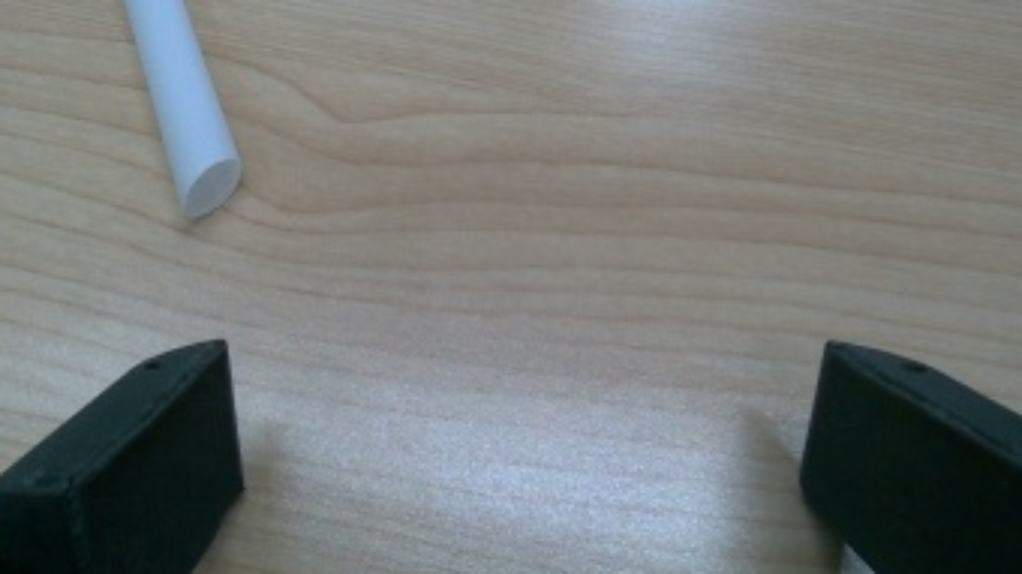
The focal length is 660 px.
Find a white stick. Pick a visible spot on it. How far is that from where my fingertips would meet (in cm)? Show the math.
Where the fingertips would meet: pixel (513, 374), depth ≈ 11.2 cm
White stick: pixel (202, 157), depth ≈ 11.8 cm
Ahead = object depth - fingertip depth = 11.8 - 11.2 = 0.6 cm
Right of the fingertips ≈ -5.6 cm
Down from the fingertips ≈ -3.9 cm
Straight-line distance = √(ahead² + right² + down²) = √(0.6² + (-5.6)² + (-3.9)²) = 6.9 cm
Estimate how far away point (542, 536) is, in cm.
9.7
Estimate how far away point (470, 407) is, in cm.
10.6
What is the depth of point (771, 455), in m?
0.102
